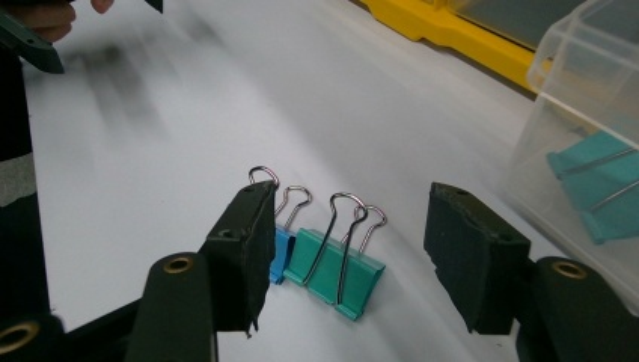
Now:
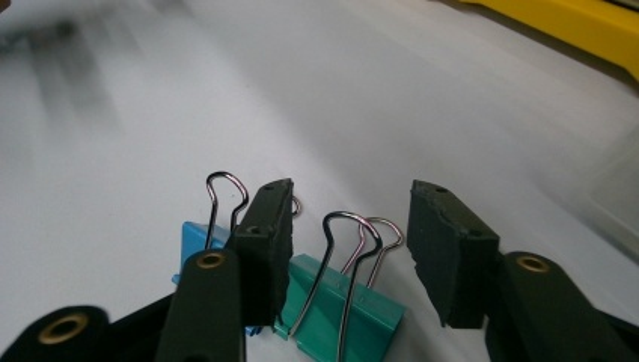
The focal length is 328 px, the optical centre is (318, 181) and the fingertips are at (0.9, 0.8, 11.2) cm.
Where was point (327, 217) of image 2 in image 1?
[332, 196]
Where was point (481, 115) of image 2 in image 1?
[444, 129]
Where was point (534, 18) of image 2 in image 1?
[486, 61]
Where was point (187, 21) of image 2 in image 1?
[218, 49]
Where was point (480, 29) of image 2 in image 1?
[451, 66]
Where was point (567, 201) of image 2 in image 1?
[497, 190]
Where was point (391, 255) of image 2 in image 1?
[377, 231]
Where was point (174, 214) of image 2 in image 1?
[215, 203]
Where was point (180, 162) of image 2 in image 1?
[217, 163]
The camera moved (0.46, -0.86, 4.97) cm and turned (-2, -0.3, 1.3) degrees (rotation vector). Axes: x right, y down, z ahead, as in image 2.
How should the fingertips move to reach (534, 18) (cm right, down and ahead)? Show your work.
Match in image 1: (486, 61)
Lens distortion: small
With the camera's turn undone = (486, 61) rotated by (2, 0.3, -1.3) degrees = (488, 44)
Disparity in x = 488 − 534 = -46 px
Pixels from centre = 488 − 318 = 170 px
Depth = (focal length × move right − pixels from centre × move ahead) ÷ disparity = (328 × 0.46 − 170 × 4.97) ÷ (-46) = (150.88 − 844.9) ÷ (-46) = -694.02 ÷ (-46) = 15.1 cm
Right of the camera ≈ 10.1 cm
Down from the camera ≈ -7.6 cm
Offset = (right, down, depth) − fingertips = (10.1, -7.6, 15.1) − (0.9, 0.8, 11.2) = (9.2, -8.4, 3.9) cm
If I closed now, would that point be between the fingertips? no
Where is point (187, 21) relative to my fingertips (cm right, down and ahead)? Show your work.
Match in image 1: (218, 49)
Lens distortion: small
With the camera's turn undone = (218, 49) rotated by (2, 0.3, -1.3) degrees = (215, 38)
Disparity in x = 215 − 187 = 28 px
Pixels from centre = 215 − 318 = -103 px
Depth = (focal length × move right − pixels from centre × move ahead) ÷ disparity = (328 × 0.46 − (-103) × 4.97) ÷ 28 = (150.88 − (-511.91)) ÷ 28 = 662.79 ÷ 28 = 23.7 cm
Right of the camera = (x − centre x) × depth ÷ focal length = (187 − 318) × 23.7 ÷ 328 = -9.5 cm
Down from the camera = (y − centre y) × depth ÷ focal length = (21 − 181) × 23.7 ÷ 328 = -11.6 cm
Offset = (right, down, depth) − fingertips = (-9.5, -11.6, 23.7) − (0.9, 0.8, 11.2) = (-10.4, -12.4, 12.5) cm
If I closed now, would that point be between the fingertips? no
